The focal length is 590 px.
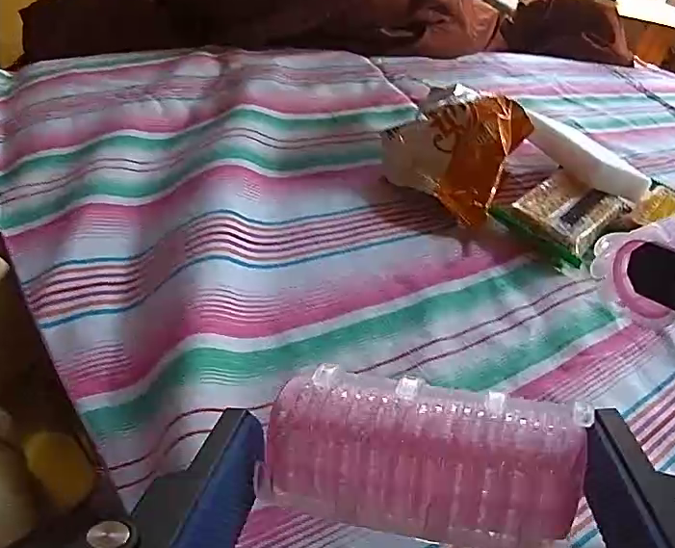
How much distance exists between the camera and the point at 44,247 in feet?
0.85

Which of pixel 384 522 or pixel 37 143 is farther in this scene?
pixel 37 143

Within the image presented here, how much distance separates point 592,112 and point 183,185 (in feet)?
1.36

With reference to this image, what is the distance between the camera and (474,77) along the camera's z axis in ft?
1.73

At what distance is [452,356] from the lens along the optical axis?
258mm

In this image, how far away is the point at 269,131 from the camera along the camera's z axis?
1.237 feet

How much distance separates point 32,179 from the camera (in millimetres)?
300

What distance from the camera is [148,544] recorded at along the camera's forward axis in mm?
78

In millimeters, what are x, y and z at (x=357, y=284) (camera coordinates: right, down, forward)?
(10, 5, 286)

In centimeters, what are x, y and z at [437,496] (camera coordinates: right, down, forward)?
(1.9, 4.4, 11.0)

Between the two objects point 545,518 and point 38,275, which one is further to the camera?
point 38,275

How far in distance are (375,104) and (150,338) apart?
0.28 metres

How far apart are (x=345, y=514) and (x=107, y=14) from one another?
514 millimetres

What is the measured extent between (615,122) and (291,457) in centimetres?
52.8

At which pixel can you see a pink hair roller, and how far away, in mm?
(422, 470), 111 mm

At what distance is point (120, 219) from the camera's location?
0.29m

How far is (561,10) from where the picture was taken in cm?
66.0

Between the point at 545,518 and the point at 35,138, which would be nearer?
the point at 545,518
